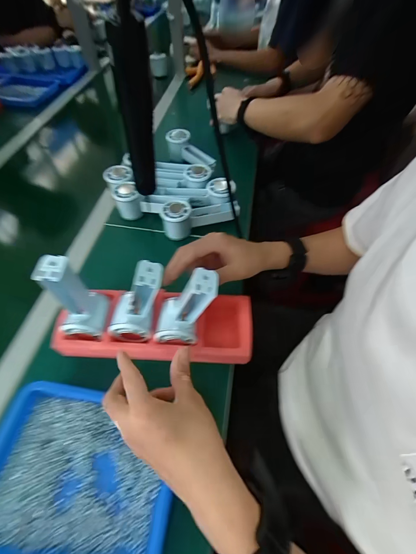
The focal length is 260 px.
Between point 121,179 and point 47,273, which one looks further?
point 121,179

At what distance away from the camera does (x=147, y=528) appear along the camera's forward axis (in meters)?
0.282

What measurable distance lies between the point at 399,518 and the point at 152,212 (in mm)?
533

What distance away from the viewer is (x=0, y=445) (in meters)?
0.319

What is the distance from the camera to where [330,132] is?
1.523 ft

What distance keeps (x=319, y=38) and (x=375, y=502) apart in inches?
39.82

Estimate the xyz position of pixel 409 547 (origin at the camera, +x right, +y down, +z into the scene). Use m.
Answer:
(0.139, 0.187, 0.178)

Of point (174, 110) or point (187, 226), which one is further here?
point (174, 110)

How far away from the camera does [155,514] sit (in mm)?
290

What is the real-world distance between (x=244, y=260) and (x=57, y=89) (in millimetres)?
1094

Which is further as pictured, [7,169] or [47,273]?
[7,169]

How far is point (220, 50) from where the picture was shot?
1.007 m

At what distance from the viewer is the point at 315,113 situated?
0.443 metres

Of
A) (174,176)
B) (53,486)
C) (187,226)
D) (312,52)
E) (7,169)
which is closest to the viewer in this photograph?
(53,486)

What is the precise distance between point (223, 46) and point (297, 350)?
1.206 meters

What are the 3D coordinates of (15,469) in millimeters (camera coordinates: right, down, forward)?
(-225, 225, 302)

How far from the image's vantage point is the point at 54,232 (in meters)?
1.423

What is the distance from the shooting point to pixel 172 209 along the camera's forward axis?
0.483 meters

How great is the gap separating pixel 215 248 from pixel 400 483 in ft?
0.920

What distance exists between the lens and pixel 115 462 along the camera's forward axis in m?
0.313

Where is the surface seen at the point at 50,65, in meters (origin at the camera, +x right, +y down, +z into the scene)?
(-0.635, -0.854, 1.042)

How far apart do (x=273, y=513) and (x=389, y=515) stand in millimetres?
89

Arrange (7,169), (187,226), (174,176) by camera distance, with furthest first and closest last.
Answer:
(7,169) → (174,176) → (187,226)
